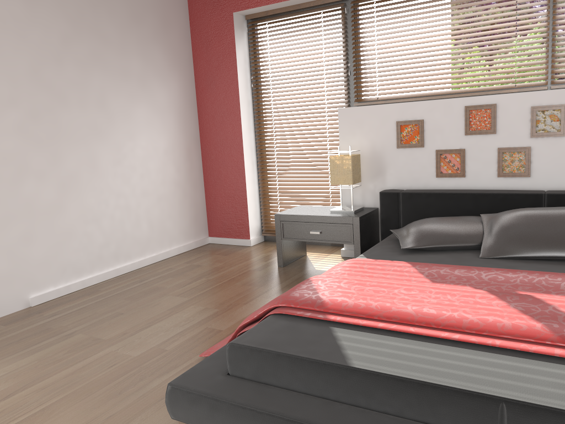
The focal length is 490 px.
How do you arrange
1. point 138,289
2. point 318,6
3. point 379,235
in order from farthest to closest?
1. point 318,6
2. point 379,235
3. point 138,289

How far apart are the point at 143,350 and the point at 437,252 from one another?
1693mm

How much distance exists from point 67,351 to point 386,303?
1.67m

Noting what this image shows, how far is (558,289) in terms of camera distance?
202 centimetres

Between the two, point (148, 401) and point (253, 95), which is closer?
point (148, 401)

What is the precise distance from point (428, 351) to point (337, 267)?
992 millimetres

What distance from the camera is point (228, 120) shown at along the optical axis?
4515mm

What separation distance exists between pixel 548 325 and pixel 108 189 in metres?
3.17

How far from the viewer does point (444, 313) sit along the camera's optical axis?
1775 millimetres

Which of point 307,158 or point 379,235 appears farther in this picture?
point 307,158

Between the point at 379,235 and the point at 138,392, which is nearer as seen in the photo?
the point at 138,392

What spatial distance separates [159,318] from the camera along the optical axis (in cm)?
291

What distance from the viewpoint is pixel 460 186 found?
3.48m

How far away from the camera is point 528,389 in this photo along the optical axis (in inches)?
52.9

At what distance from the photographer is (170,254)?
14.4 ft

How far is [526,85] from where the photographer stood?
3.40 metres

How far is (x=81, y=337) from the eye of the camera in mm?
2708

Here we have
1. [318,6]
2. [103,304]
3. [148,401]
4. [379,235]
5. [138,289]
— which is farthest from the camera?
[318,6]

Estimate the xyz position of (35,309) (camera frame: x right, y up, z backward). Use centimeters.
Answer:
(-162, -64, -322)

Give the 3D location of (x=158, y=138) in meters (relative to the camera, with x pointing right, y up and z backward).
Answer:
(-1.08, 0.63, -4.24)

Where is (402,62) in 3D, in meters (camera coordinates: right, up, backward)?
(0.94, 1.17, -3.82)

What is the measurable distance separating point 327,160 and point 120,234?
1.84 m

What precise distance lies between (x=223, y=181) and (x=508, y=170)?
2.49 m
